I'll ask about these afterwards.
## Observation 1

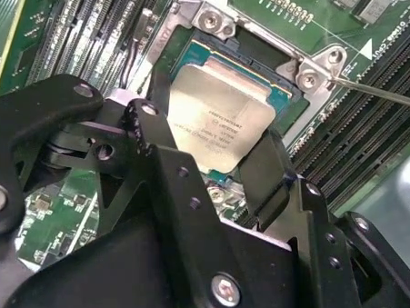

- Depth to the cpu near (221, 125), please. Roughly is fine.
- 15 centimeters.
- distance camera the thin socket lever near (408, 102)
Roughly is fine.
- It's 11 centimeters away.
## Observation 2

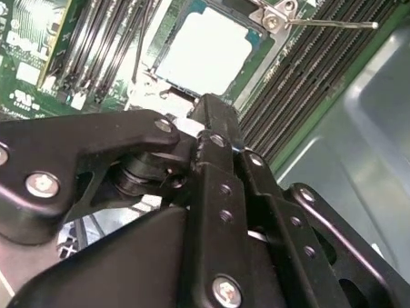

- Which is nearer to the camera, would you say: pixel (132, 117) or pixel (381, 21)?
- It looks like pixel (132, 117) is nearer.
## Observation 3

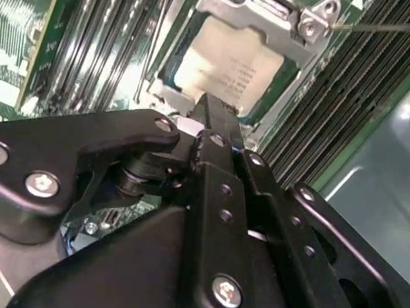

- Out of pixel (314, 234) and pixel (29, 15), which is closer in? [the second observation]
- Going with pixel (314, 234).
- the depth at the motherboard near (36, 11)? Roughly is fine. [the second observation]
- 21 centimeters.
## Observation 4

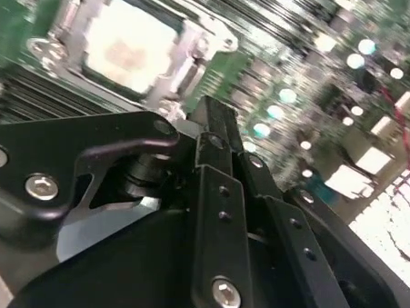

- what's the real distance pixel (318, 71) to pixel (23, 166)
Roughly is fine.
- Roughly 18 centimeters in a straight line.
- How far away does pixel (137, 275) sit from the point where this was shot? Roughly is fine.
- Close to 7 centimeters.
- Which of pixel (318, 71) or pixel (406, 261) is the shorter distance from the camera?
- pixel (406, 261)
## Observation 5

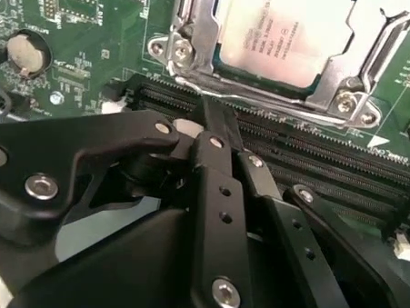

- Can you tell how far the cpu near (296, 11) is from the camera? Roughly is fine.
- Looks like 13 centimeters.
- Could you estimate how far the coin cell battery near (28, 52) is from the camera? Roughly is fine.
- 17 centimeters or so.
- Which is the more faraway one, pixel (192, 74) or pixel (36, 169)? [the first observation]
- Pixel (192, 74) is more distant.
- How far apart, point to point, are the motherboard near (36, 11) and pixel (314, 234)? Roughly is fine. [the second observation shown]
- ~20 centimeters
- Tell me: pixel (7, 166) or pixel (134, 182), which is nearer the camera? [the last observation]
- pixel (7, 166)
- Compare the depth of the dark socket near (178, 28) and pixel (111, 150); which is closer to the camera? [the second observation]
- The nearer one is pixel (111, 150).
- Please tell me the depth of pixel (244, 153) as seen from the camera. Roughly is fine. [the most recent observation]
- The camera is 13 centimeters from pixel (244, 153).
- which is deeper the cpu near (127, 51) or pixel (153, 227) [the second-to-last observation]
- The farther one is the cpu near (127, 51).
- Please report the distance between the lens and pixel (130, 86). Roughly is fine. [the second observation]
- Its depth is about 23 centimeters.
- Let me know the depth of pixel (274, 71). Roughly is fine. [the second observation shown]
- Approximately 23 centimeters.
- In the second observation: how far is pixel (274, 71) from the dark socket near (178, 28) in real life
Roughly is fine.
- About 7 centimeters apart.
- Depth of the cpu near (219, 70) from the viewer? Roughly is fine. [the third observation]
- Roughly 17 centimeters from the viewpoint.
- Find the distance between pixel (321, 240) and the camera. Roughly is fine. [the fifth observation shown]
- It's about 11 centimeters away.
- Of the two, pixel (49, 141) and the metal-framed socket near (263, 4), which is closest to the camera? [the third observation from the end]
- Pixel (49, 141) is closest.
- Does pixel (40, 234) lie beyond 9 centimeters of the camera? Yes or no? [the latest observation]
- No
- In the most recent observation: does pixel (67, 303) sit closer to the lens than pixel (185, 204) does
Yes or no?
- Yes
